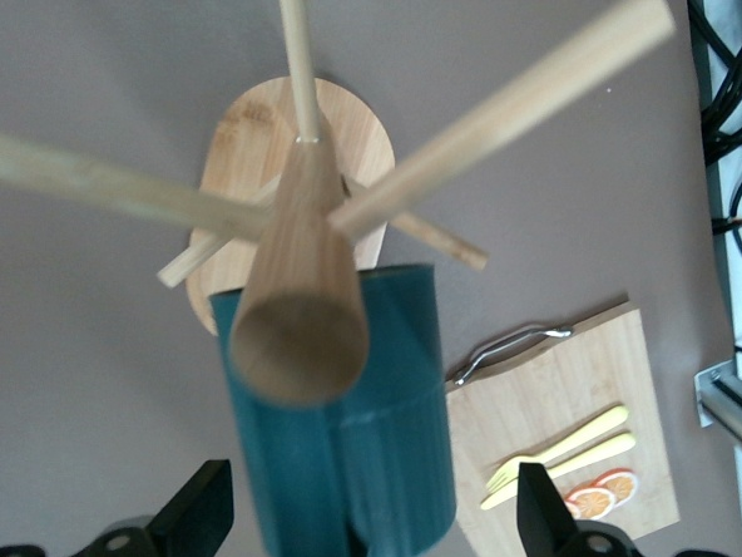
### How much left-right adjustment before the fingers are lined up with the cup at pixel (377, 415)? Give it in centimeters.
right by 0.3

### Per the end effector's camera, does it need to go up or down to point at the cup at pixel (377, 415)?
up

